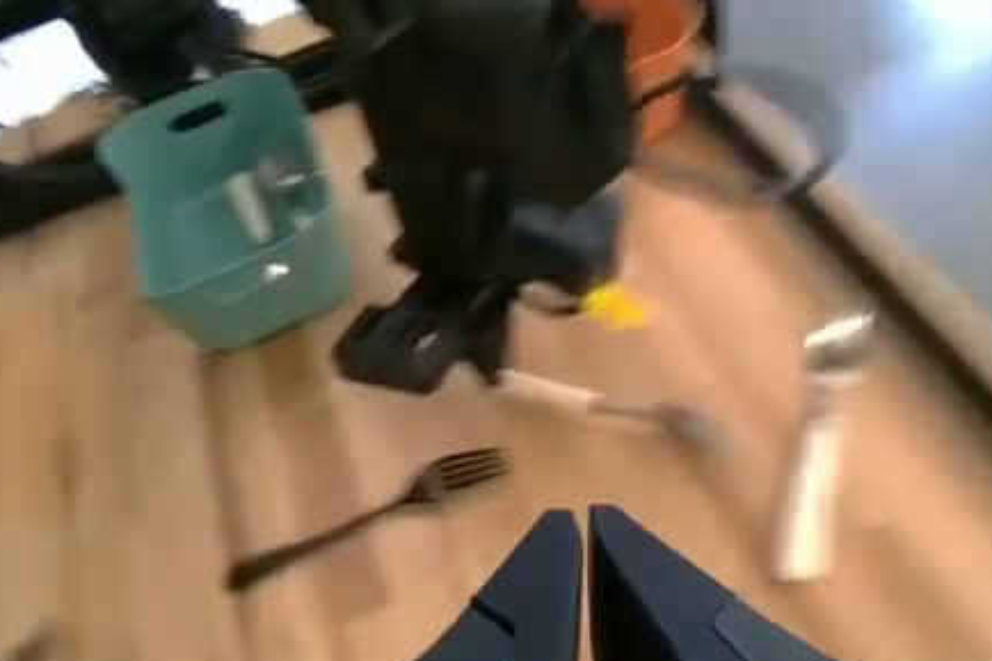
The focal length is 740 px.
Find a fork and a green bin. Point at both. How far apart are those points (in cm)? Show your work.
Fork: at (474, 467), depth ≈ 42.9 cm
Green bin: at (209, 156), depth ≈ 59.1 cm
Offset in the image plane ≈ 32.3 cm
Depth offset = 59.1 − 42.9 = 16.2 cm
Distance = √(offset in the image plane² + depth offset²) = √(32.3² + 16.2²) = 36.1 cm
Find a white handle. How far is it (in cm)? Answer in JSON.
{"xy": [803, 529], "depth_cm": 37.1}
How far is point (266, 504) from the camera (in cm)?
44.4
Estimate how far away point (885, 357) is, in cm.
41.8
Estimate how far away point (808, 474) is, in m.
0.385
